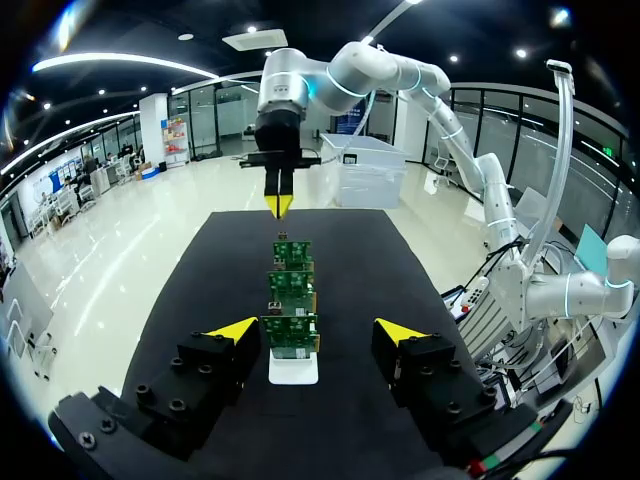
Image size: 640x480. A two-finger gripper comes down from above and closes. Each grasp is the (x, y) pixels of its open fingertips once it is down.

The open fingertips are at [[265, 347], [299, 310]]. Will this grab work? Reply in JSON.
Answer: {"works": true}

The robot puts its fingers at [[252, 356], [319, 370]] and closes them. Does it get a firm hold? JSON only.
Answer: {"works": false, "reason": "misses"}

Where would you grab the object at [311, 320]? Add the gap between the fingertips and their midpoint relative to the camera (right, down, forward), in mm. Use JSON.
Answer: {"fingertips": [[260, 330], [319, 321]], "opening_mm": 75, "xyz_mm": [-40, 103, 245]}

